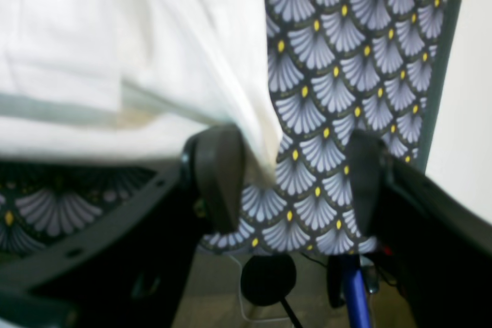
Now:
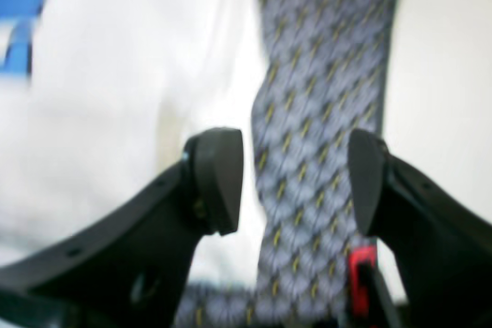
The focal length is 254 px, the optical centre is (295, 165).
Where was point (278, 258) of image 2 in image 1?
[293, 183]
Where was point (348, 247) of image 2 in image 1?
hidden
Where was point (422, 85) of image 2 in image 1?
out of view
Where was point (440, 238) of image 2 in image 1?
on the gripper
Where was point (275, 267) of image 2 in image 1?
[288, 194]
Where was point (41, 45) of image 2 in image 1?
out of view
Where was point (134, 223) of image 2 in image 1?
on the gripper
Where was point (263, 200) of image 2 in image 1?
[276, 103]
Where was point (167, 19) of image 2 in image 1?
out of view
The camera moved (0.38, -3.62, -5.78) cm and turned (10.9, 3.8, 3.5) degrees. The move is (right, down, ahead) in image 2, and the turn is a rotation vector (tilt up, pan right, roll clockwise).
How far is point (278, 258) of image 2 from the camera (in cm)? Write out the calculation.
Same point in image 1: (293, 183)
Lens distortion: small
With the camera's turn undone = (293, 183) rotated by (-10.9, -3.8, -3.5) degrees = (278, 234)
Shift in y = 234 - 258 = -24 px
Pixels from centre = 234 - 165 = 69 px
Depth = (focal length * move down - pixels from centre * move ahead) / shift = (254 * (-3.62) - 69 * (-5.78)) / (-24) = (-919.48 - (-398.82)) / (-24) = -520.66 / (-24) = 21.7 cm
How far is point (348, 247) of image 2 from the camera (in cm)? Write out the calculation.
Same point in image 1: hidden, so can't triangulate
Estimated depth ≈ 24.7 cm
